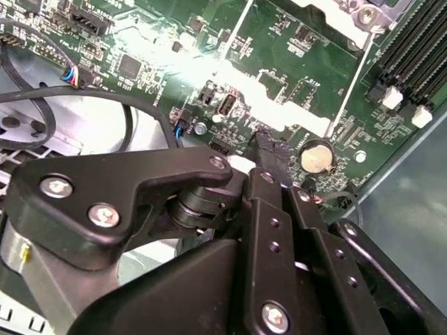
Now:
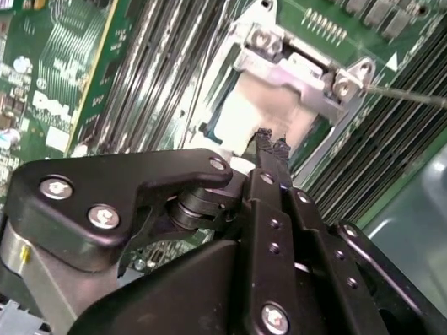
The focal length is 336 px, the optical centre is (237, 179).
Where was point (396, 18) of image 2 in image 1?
out of view
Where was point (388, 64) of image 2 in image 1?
out of view
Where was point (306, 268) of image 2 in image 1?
on the gripper
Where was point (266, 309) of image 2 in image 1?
on the gripper
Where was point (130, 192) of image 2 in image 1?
on the gripper
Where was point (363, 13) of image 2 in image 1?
out of view
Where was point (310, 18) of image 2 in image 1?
out of view
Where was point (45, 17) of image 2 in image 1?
out of view
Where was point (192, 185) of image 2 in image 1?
on the gripper
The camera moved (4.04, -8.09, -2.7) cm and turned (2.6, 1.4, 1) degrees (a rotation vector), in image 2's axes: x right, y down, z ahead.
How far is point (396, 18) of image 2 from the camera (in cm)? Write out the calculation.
In image 1: out of view, so can't triangulate
Estimated depth: about 14.3 cm
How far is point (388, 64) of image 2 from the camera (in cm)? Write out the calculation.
In image 1: out of view, so can't triangulate
Estimated depth: about 15.9 cm
